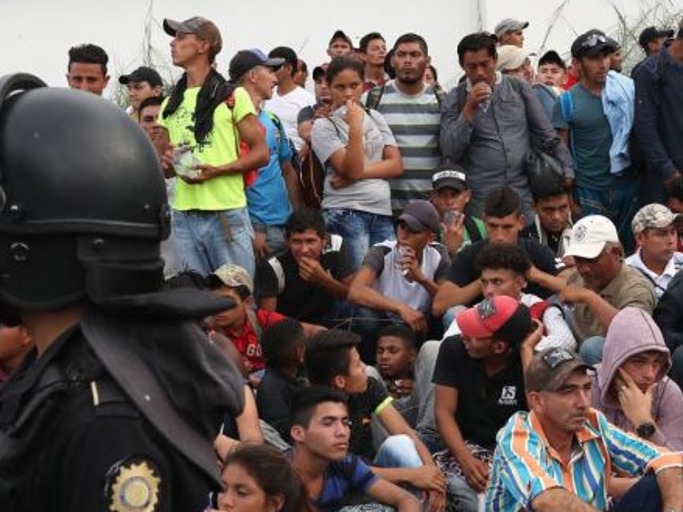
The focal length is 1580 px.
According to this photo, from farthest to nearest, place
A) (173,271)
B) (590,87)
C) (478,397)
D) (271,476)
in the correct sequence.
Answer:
(590,87)
(173,271)
(478,397)
(271,476)

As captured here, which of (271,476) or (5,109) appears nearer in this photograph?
(5,109)

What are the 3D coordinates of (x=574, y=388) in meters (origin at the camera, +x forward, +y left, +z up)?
(6.68, -0.99, -0.56)

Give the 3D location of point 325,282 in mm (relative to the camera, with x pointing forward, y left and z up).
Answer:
(9304, 89, -154)

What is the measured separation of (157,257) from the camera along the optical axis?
3372 mm

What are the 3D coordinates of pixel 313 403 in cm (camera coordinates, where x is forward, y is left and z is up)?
(675, 12, -63)

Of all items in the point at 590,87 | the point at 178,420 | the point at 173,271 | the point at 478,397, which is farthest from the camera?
the point at 590,87

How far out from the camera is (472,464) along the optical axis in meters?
7.55

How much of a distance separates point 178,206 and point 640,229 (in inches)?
105

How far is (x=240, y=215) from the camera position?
9.26 m

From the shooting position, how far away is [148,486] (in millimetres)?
2943

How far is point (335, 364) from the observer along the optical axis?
7.55m

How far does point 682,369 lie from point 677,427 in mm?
532

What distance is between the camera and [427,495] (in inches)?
290

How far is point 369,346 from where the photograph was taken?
9.07 meters

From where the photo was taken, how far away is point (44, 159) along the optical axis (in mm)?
3278

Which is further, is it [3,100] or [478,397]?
[478,397]

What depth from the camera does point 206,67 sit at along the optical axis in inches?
366

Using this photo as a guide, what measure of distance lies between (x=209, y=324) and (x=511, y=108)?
3.18 meters

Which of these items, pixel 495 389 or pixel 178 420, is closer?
pixel 178 420

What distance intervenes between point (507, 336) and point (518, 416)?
3.06 feet

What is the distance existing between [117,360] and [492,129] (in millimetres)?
7324

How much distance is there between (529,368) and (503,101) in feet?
12.5
